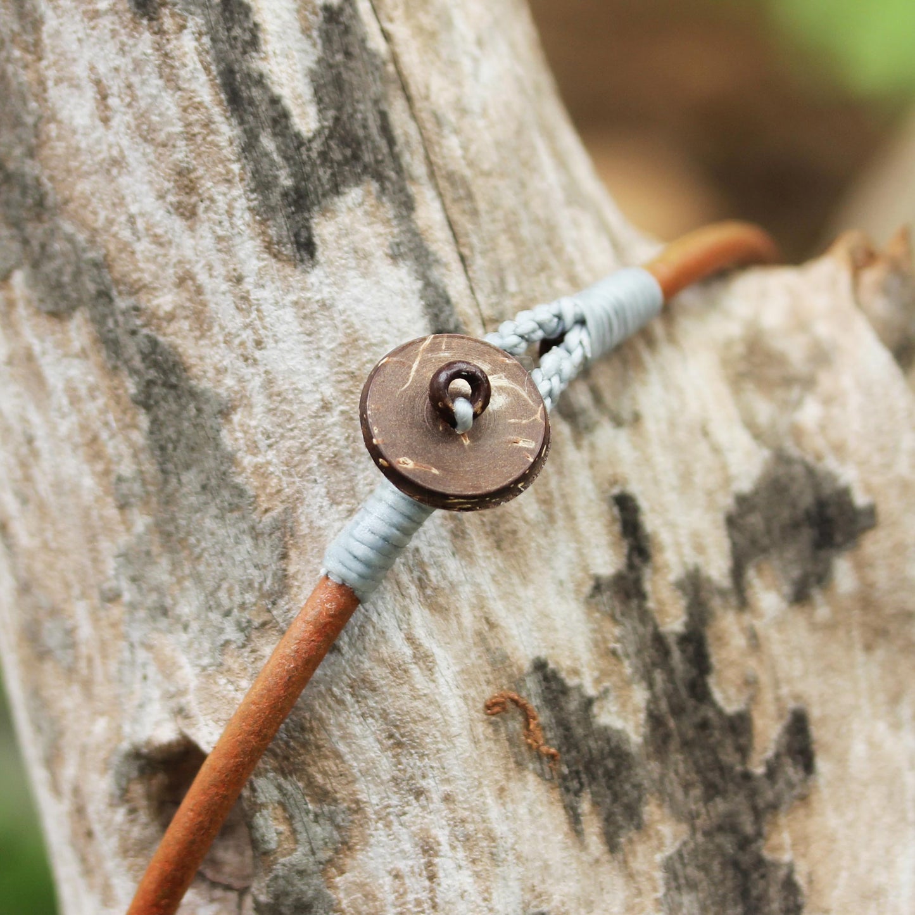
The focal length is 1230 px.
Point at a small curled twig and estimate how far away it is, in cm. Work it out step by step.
Location: (529, 723)
Opposite edges: (497, 693), (558, 764)
Size in the image = sqrt((558 - 497)^2 + (764 - 693)^2) = 94 px
True size: about 1.1 cm
Distance from the camera = focal length * true size / size in the image = 1230 * 1.1 / 94 = 14.4 cm
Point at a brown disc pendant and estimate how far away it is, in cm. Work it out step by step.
Location: (431, 422)
Opposite edges: (369, 376), (539, 468)
Size in the image = sqrt((539 - 369)^2 + (468 - 376)^2) = 193 px
True size: about 1.9 cm
Distance from the camera = focal length * true size / size in the image = 1230 * 1.9 / 193 = 12.1 cm
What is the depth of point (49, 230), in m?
0.14
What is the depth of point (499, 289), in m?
0.15
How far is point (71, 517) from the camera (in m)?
0.15
